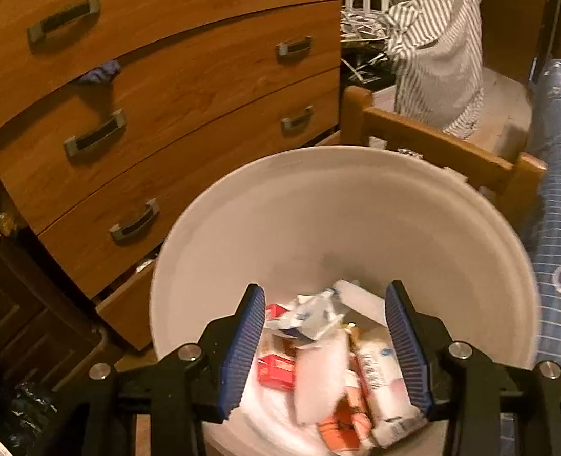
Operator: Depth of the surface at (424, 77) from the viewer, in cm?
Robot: About 89.9cm.
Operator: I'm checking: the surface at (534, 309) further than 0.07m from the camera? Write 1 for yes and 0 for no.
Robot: 1
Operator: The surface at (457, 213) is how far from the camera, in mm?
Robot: The surface at (457, 213) sits about 214mm away.
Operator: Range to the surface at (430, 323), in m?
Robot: It's roughly 0.084m from the lens.
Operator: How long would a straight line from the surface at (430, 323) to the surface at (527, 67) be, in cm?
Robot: It comes to 261.1cm.
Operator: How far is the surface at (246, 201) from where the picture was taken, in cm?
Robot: 25.9cm, roughly.
